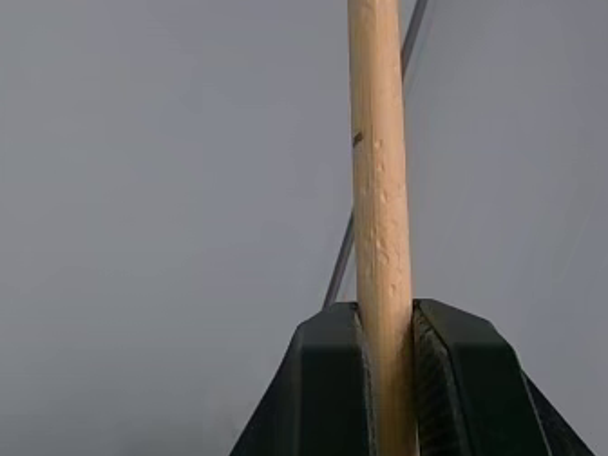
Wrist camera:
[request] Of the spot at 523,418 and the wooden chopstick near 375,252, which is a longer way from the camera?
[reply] the wooden chopstick near 375,252
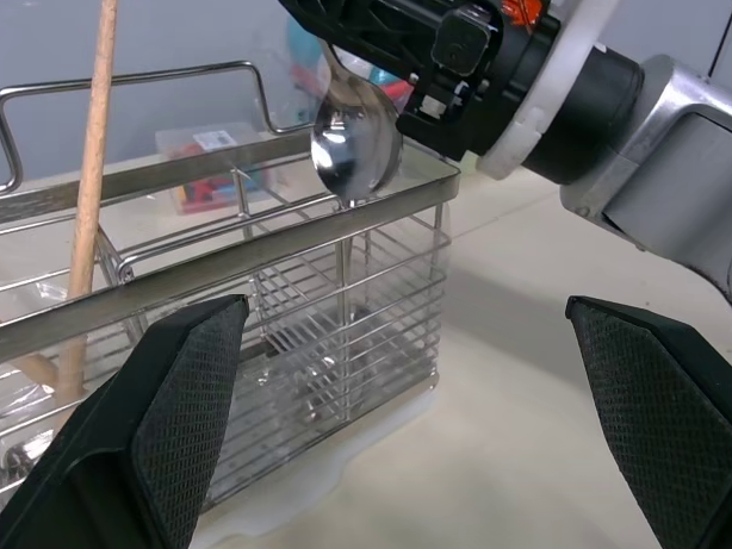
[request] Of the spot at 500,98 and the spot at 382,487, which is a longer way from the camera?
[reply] the spot at 382,487
